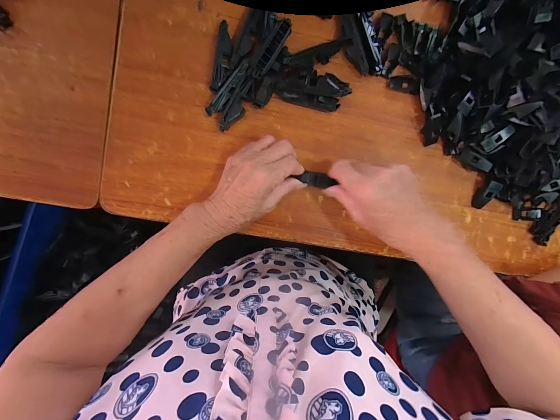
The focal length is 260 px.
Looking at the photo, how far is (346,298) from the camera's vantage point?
1.318ft

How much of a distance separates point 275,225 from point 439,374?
0.499 metres

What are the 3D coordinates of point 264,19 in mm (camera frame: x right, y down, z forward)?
(-18, -225, 303)

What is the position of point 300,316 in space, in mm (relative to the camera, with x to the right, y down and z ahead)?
(22, 115, 278)

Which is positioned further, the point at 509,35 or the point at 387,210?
the point at 509,35

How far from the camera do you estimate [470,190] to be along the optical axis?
0.362 m

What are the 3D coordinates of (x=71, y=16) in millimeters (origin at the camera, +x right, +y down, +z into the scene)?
(-251, -232, 310)

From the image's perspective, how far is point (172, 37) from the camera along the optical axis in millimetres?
311

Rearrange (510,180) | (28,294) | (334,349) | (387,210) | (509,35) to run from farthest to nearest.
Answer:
(28,294)
(510,180)
(509,35)
(387,210)
(334,349)

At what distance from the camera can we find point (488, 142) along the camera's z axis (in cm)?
34.4

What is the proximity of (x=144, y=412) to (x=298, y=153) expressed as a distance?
11.52 inches

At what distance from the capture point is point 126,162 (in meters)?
0.321

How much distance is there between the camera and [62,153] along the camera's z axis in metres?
0.312

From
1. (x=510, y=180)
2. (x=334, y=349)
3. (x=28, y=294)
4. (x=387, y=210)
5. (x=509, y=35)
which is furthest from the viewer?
(x=28, y=294)

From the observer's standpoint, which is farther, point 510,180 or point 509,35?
point 510,180

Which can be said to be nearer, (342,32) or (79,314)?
(79,314)

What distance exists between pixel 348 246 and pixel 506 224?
0.234m

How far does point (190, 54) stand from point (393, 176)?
0.281m

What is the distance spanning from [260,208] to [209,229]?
61mm

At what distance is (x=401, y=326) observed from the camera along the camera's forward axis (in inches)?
24.86

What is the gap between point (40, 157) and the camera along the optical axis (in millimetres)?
311

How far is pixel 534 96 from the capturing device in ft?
1.080

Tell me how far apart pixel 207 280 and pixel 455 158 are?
1.336ft
